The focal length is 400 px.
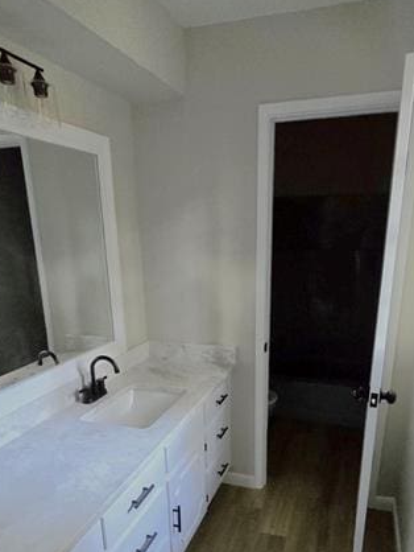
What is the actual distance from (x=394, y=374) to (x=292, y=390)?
4.56 feet

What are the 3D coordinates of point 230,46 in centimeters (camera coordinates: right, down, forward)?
(11, -105, 224)

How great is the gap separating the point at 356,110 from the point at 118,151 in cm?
119

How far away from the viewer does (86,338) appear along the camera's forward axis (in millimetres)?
2024

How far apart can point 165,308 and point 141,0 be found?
139 centimetres

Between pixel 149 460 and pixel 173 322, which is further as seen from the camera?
pixel 173 322

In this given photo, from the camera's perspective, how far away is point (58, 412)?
5.61ft

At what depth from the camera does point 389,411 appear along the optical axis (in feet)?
6.85

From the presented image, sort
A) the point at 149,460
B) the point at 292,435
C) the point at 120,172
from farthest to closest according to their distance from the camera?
1. the point at 292,435
2. the point at 120,172
3. the point at 149,460

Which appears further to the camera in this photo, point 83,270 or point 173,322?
point 173,322

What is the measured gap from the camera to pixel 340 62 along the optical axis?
209cm

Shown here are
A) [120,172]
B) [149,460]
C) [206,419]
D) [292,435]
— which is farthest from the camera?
[292,435]

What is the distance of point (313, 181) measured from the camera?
11.0 ft

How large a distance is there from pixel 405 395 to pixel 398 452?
34 centimetres

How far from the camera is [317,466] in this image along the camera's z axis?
2584mm

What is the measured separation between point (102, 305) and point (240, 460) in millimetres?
1295

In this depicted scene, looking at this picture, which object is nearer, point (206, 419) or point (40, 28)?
point (40, 28)

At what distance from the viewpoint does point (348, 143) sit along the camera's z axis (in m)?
3.27

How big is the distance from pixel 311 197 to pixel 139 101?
5.04 feet

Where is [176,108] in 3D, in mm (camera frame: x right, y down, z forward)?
(-159, -818, 2357)

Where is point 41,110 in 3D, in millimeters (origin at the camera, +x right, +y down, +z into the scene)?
(-634, -596, 1740)

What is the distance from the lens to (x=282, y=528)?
1.98 metres

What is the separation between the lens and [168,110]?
237 cm
